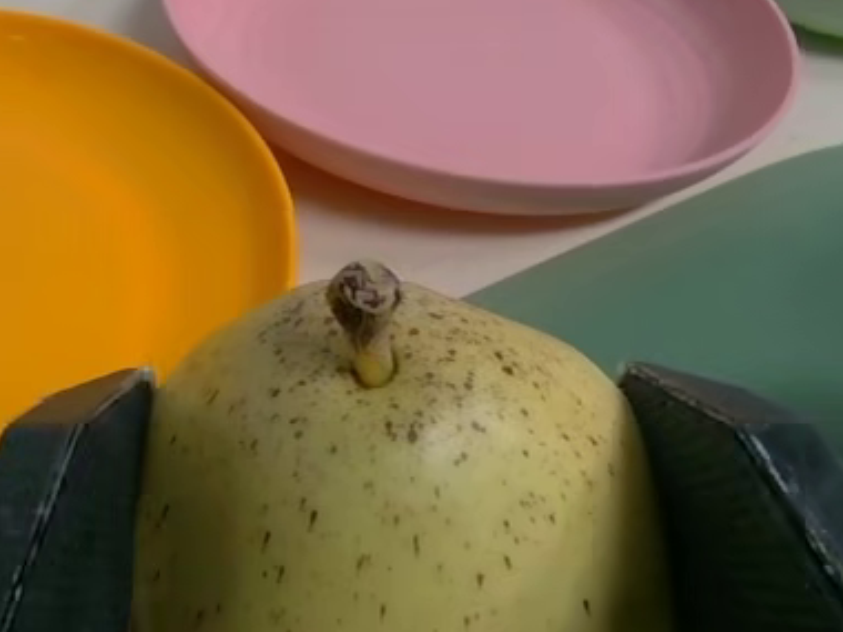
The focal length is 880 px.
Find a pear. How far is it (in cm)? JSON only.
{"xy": [404, 617], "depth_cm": 7.4}
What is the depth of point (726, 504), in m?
0.077
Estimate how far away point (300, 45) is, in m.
0.277
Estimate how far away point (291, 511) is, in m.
0.078
